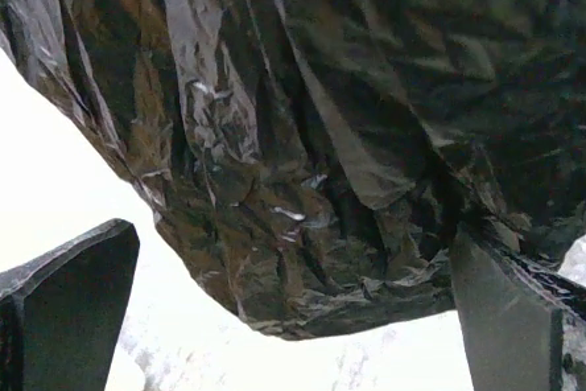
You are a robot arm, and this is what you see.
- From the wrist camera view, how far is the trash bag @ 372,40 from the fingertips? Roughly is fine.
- My estimate: 7 cm.
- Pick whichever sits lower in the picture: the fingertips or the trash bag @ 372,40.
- The fingertips are lower in the picture.
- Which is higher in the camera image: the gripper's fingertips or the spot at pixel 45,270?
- In the camera image, the gripper's fingertips appear higher than the spot at pixel 45,270.
